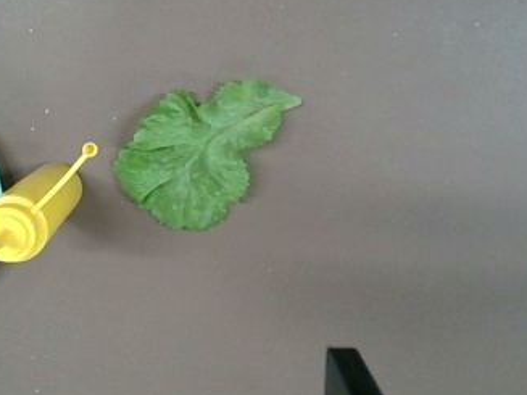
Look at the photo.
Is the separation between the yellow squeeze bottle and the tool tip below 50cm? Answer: Yes.
